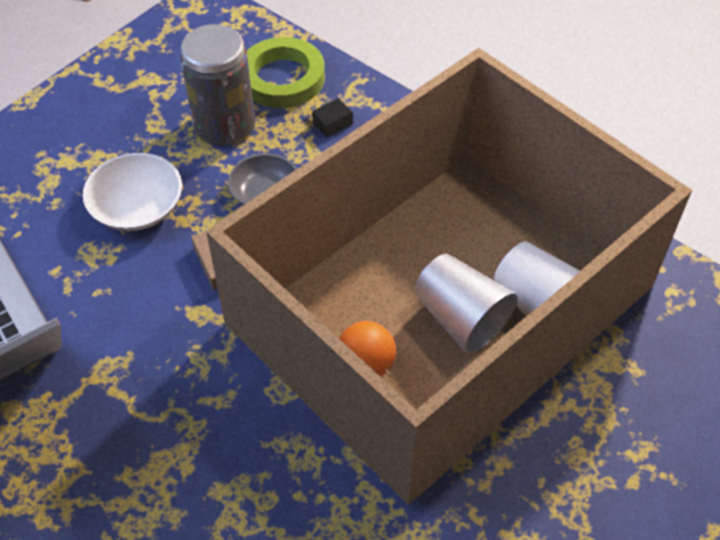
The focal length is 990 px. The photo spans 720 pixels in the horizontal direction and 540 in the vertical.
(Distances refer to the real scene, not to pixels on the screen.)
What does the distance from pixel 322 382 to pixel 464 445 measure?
0.160 m

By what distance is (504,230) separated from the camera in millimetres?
1211

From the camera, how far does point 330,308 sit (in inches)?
45.00

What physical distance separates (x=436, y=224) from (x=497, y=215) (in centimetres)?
7.7

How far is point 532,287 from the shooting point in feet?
3.535

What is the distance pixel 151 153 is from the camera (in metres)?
1.292

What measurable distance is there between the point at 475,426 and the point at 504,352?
0.389ft

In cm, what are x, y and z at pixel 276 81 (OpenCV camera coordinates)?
(-11.5, -26.0, 137.1)

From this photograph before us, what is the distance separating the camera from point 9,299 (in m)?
1.140

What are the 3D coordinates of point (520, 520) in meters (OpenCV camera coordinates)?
(0.161, 0.251, 0.994)

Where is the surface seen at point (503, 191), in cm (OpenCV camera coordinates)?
(17.9, -9.8, 124.8)

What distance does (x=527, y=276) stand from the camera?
3.555ft

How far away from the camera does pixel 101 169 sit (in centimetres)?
123.5

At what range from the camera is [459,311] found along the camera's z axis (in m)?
1.058

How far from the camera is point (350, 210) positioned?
3.790 feet
